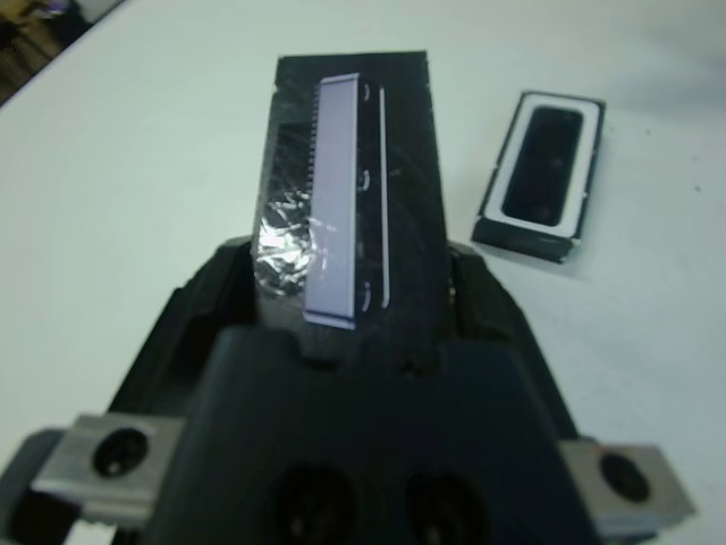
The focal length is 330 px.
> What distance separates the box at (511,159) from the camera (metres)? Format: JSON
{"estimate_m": 0.196}
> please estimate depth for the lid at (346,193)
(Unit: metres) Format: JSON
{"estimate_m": 0.097}
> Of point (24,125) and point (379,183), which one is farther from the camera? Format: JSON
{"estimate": "point (24,125)"}
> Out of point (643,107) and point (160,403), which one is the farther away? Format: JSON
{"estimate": "point (643,107)"}
